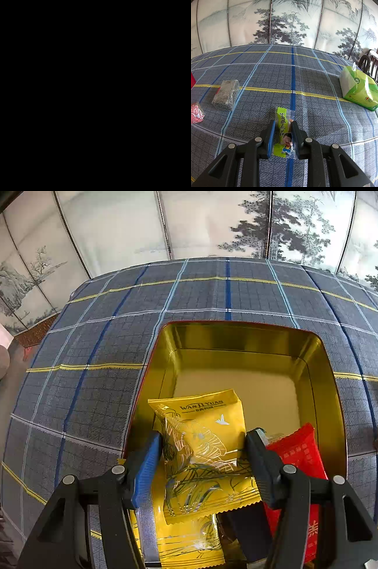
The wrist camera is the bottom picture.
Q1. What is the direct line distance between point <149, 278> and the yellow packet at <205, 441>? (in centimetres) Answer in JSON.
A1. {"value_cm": 38.7}

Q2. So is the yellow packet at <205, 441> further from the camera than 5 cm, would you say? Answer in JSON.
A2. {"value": true}

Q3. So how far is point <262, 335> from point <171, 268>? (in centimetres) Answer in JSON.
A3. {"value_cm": 32.1}

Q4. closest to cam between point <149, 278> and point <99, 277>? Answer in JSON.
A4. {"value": "point <149, 278>"}

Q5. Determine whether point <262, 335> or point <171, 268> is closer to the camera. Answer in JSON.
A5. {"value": "point <262, 335>"}

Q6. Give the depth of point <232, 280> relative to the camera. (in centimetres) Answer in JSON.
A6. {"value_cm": 30.8}

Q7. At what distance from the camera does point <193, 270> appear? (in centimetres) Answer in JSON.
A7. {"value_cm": 35.1}

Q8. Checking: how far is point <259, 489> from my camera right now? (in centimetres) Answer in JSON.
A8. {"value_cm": 7.4}

